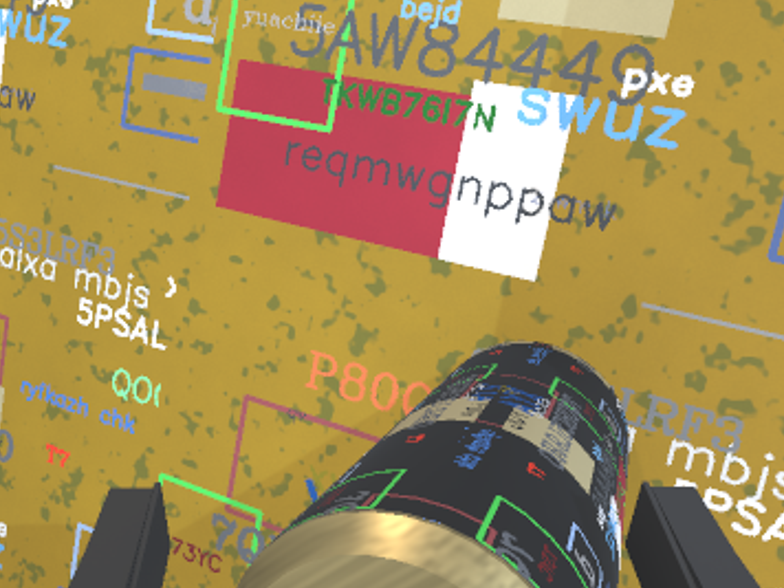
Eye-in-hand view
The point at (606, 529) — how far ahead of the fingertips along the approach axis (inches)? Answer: 0.4 in
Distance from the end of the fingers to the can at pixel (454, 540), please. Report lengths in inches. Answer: 0.8 in
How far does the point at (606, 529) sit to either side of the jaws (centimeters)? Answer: 3.7 cm right
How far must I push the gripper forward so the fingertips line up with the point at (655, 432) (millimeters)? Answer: 77 mm
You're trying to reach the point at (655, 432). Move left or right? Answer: Right
